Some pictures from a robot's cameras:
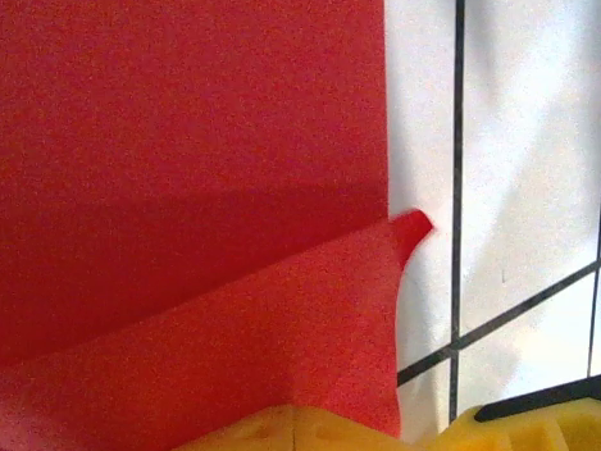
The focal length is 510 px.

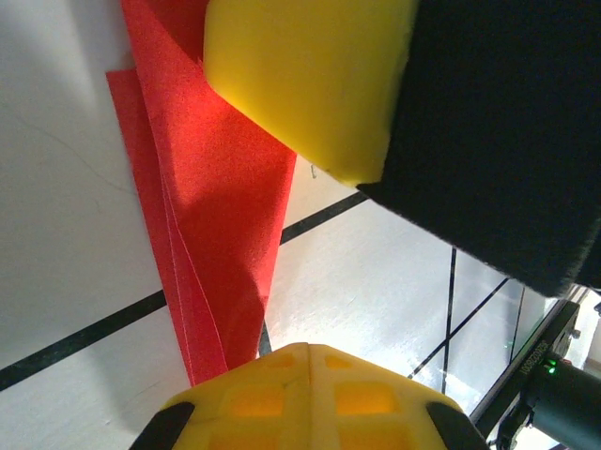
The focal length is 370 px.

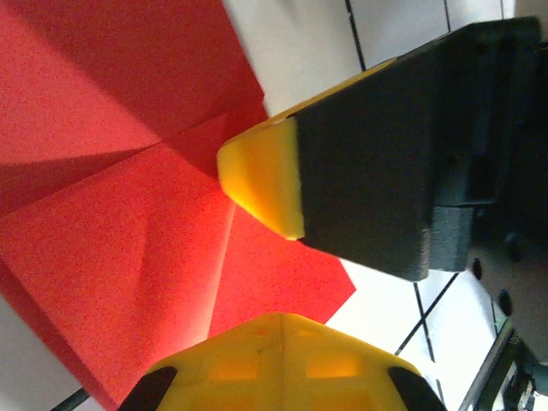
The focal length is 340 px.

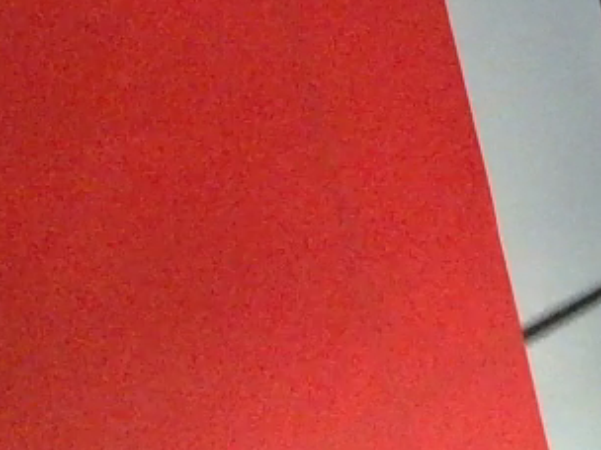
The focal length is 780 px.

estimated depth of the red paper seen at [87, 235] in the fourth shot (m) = 0.113
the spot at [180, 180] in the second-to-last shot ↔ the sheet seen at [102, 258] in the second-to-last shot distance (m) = 0.032
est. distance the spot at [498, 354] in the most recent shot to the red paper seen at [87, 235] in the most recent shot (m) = 0.089
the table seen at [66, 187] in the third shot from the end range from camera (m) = 0.061
